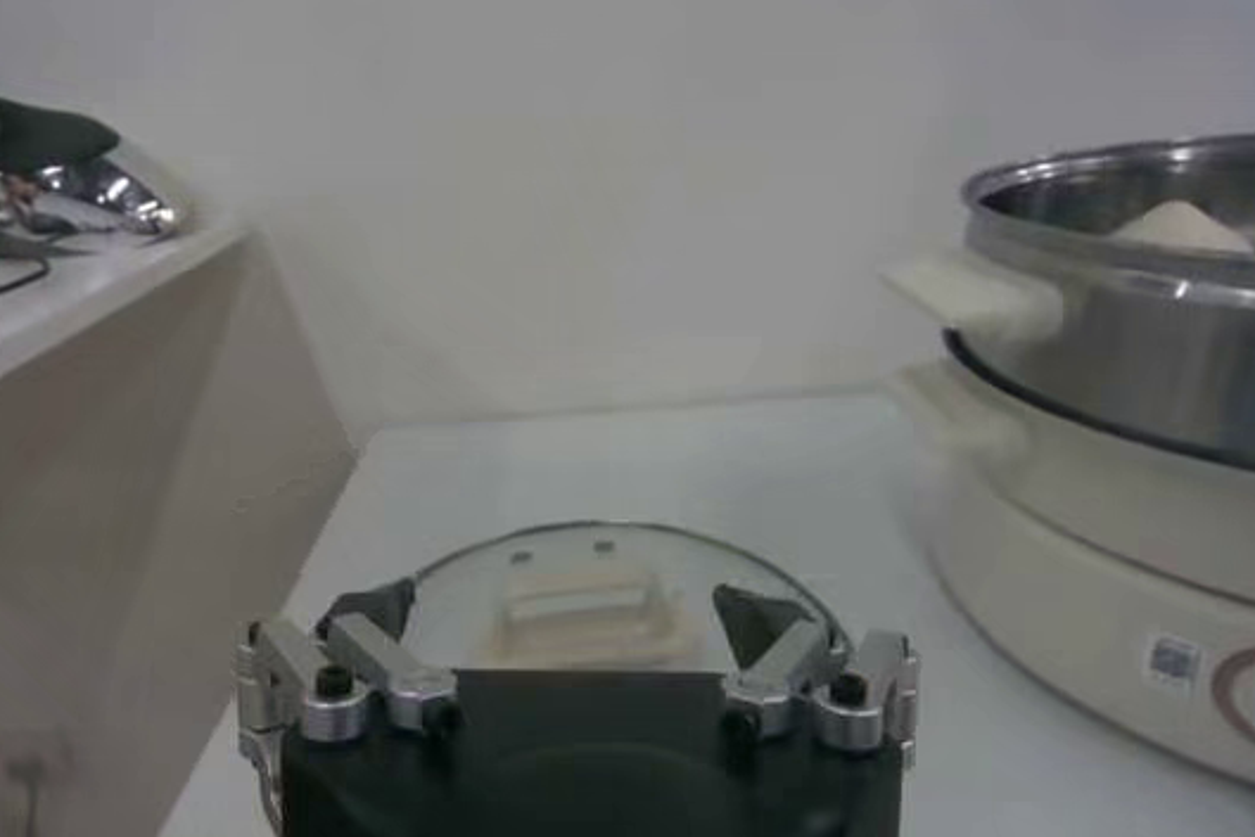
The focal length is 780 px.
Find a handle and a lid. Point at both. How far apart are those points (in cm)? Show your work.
Handle: pixel (997, 304), depth ≈ 31.1 cm
Lid: pixel (575, 596), depth ≈ 38.4 cm
Gap across the image ≈ 21.3 cm
Depth gap = 38.4 - 31.1 = 7.3 cm
Distance = √(gap across the image² + depth gap²) = √(21.3² + 7.3²) = 22.5 cm
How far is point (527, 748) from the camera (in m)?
0.142
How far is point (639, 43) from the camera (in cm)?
57.0
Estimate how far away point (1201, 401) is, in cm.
26.8
